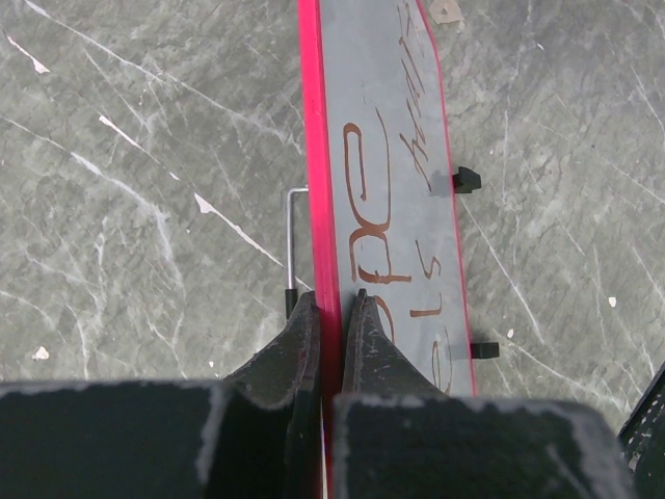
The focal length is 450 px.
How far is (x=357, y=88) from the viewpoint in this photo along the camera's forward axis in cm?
17.3

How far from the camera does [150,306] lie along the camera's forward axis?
0.389m

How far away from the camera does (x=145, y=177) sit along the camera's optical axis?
0.407 m

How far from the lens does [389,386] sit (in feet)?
0.254

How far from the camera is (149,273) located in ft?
1.291

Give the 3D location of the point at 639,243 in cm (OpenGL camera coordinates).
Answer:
(29.9, 0.6, -41.4)

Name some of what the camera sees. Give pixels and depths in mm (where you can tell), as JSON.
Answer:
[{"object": "whiteboard", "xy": [392, 114], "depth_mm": 219}, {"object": "wire stand", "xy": [290, 244]}]

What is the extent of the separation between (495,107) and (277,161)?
0.218m

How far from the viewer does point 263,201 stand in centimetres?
40.7

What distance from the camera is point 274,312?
1.286 ft

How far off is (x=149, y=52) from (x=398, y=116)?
306 mm

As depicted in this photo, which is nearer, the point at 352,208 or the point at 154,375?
the point at 352,208

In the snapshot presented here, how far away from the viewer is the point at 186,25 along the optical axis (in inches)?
16.97

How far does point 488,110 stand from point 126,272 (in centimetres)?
36.5

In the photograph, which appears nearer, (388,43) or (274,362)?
(274,362)

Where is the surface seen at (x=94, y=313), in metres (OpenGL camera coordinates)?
(-0.198, -0.053, -0.387)

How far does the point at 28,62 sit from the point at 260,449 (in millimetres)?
494

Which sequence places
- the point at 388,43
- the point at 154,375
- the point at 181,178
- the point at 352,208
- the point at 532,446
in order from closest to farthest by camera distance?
the point at 532,446 → the point at 352,208 → the point at 388,43 → the point at 154,375 → the point at 181,178
